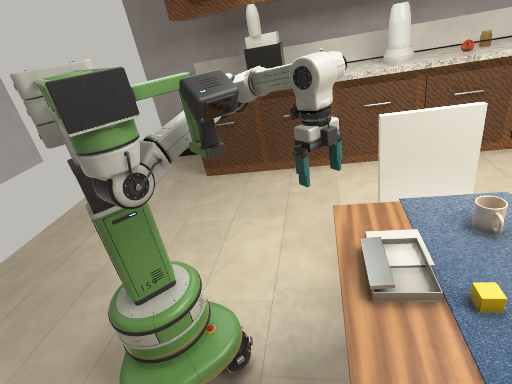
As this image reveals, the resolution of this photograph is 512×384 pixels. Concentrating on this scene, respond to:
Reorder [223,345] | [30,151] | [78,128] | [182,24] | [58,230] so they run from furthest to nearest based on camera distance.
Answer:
[30,151], [182,24], [58,230], [223,345], [78,128]

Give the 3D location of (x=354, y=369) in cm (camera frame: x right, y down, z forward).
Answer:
(20.7, 37.3, 65.9)

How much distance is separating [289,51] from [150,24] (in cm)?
175.8

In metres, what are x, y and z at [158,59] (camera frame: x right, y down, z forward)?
(-1.238, -1.682, 3.986)

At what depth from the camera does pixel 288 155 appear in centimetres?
334.1

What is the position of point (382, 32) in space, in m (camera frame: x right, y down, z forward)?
(1.289, -1.625, 3.199)

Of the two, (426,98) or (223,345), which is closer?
(223,345)

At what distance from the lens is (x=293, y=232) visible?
7.840 ft

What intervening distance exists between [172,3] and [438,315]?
11.066 ft

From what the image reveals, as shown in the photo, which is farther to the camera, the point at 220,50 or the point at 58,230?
the point at 220,50

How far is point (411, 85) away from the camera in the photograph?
2.83 meters

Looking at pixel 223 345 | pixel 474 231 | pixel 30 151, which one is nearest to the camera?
pixel 474 231

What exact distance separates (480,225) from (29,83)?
60.25 inches

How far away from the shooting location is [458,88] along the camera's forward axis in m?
2.78

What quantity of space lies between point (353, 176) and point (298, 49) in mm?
1519

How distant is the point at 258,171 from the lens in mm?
3523

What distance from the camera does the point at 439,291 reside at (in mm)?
769

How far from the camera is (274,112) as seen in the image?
314.5 centimetres

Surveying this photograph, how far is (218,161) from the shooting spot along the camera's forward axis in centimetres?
351.0

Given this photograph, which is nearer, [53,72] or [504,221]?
[504,221]

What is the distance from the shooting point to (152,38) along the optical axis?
3876mm

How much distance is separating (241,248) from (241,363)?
3.219ft

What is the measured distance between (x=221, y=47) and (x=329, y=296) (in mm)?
3198
